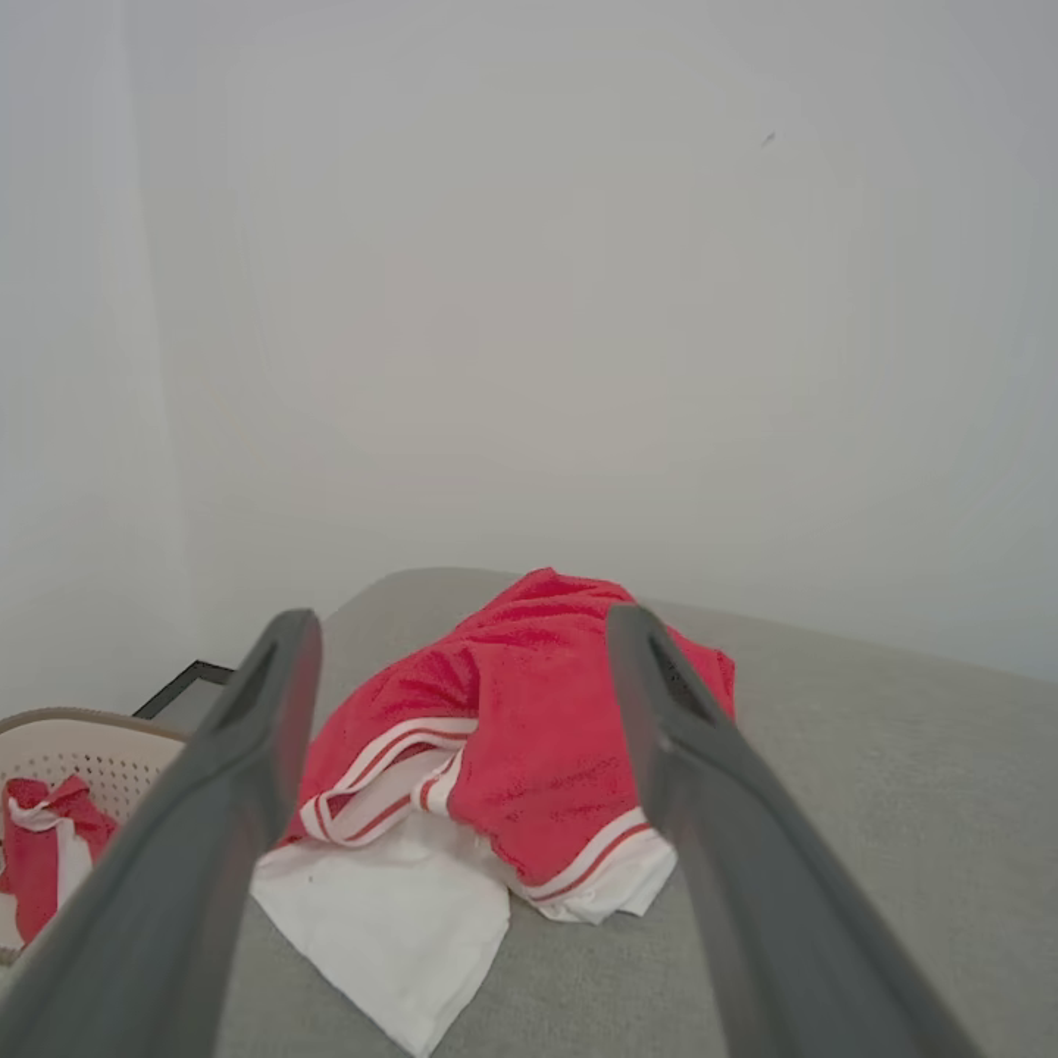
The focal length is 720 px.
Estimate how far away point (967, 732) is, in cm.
41.3
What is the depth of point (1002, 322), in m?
0.551
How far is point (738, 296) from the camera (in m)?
0.594
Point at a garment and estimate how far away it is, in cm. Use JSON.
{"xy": [469, 781], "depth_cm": 28.0}
